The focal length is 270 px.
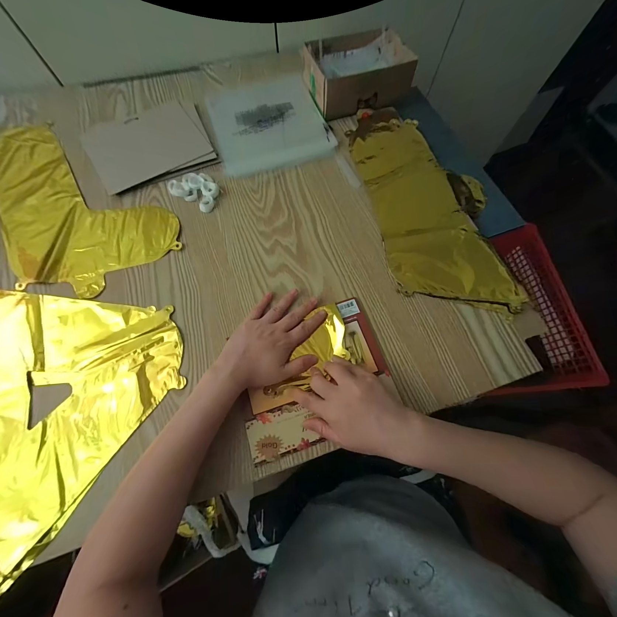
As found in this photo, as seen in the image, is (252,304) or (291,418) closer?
(291,418)

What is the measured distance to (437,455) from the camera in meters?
0.273

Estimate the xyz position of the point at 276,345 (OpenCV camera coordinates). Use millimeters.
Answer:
(-40, 47, 338)

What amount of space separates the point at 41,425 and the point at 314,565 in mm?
359

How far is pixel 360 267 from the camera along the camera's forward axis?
41.6 cm

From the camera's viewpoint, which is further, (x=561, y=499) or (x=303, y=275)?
(x=303, y=275)

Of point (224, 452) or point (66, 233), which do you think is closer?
point (224, 452)

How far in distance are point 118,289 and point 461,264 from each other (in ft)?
1.717

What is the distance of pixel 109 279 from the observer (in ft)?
1.337

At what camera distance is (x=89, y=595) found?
0.689 ft

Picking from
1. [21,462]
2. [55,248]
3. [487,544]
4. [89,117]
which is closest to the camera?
[21,462]

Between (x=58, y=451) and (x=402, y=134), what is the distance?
2.370 ft

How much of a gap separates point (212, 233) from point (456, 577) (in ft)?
1.606

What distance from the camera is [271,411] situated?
13.20 inches

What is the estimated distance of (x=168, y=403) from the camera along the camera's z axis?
342mm

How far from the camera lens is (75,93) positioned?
22.05 inches

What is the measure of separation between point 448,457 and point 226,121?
653 millimetres

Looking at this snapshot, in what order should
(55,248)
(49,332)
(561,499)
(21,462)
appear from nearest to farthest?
(561,499), (21,462), (49,332), (55,248)

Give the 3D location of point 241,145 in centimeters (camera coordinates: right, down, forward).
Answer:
(-12.7, -30.6, 50.5)

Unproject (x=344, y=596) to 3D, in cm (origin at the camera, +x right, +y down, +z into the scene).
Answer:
(3.0, 23.9, 22.3)

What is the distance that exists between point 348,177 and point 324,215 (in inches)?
3.82

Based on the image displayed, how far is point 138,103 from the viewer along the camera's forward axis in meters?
0.562

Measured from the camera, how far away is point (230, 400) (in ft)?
0.998
